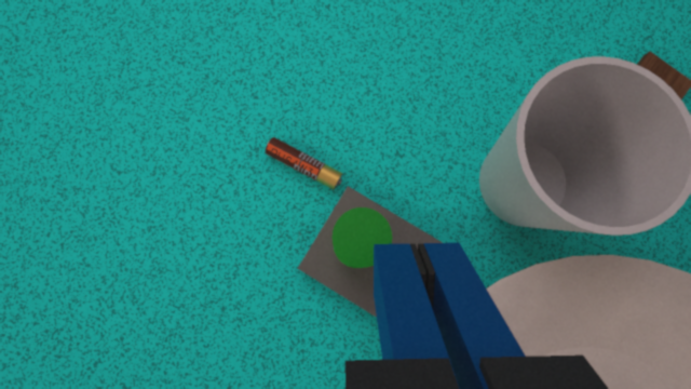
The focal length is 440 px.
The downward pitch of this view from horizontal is 80 deg.
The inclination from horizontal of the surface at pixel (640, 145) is 82 deg.
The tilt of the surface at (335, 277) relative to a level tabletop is 0 deg.
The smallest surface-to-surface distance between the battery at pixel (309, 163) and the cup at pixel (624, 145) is 0.08 m.
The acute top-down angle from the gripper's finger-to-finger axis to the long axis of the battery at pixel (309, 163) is 29 deg.
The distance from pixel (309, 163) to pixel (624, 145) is 0.15 m.
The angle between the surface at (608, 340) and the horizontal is 20 deg.
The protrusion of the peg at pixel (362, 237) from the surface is 0.05 m.
